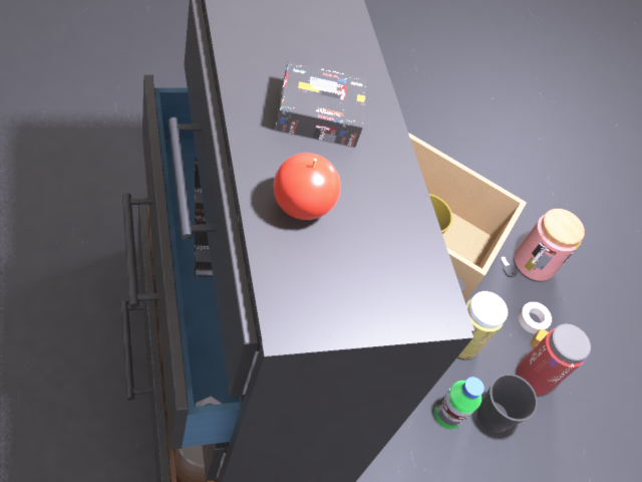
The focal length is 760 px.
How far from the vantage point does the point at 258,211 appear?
0.709 meters

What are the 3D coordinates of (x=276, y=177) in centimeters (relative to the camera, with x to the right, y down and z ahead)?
(-4.1, -5.8, 68.9)

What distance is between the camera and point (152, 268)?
116.0 centimetres

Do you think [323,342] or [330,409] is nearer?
[323,342]

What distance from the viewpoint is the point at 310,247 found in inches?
27.48

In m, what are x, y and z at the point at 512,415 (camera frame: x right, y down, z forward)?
(0.317, 0.289, 1.256)

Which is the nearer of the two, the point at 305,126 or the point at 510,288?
the point at 305,126

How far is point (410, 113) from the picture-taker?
163.4 cm

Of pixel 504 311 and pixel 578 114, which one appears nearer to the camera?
pixel 504 311

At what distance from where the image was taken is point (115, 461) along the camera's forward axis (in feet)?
3.598

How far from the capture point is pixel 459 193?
1451mm

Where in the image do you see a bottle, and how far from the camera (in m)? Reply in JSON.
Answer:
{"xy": [458, 403], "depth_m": 1.170}

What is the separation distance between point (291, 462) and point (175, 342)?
0.733ft

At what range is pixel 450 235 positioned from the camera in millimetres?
1463

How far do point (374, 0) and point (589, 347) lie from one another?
101.9 cm

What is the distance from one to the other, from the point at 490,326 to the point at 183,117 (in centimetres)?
58.3

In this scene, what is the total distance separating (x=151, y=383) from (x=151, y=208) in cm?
27.6

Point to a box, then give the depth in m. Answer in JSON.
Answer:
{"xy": [321, 104], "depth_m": 0.761}

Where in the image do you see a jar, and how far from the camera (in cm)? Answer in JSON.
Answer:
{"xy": [549, 244], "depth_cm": 135.9}

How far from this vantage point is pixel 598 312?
1.436m
